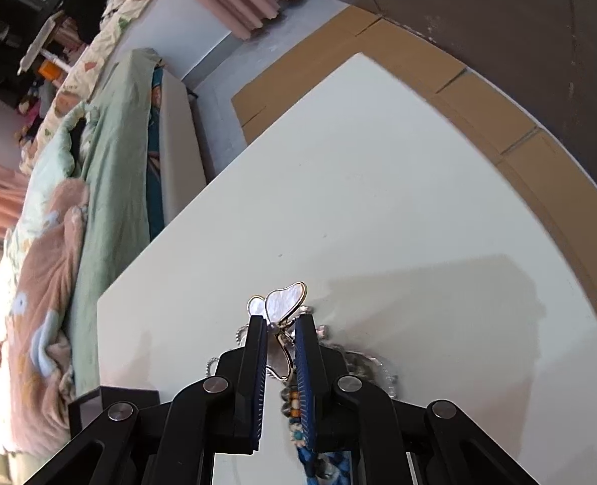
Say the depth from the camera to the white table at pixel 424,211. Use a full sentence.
Seen from the camera, the white table at pixel 424,211 lies at a depth of 6.2 in.
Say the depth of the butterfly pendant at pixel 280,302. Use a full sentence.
Seen from the camera, the butterfly pendant at pixel 280,302 lies at a depth of 5.2 in.
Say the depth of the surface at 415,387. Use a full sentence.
Seen from the camera, the surface at 415,387 lies at a depth of 5.1 in.
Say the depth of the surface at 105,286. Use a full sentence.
Seen from the camera, the surface at 105,286 lies at a depth of 16.2 in.
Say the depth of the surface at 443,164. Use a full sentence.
Seen from the camera, the surface at 443,164 lies at a depth of 6.2 in.
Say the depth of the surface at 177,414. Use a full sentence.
Seen from the camera, the surface at 177,414 lies at a depth of 2.5 in.
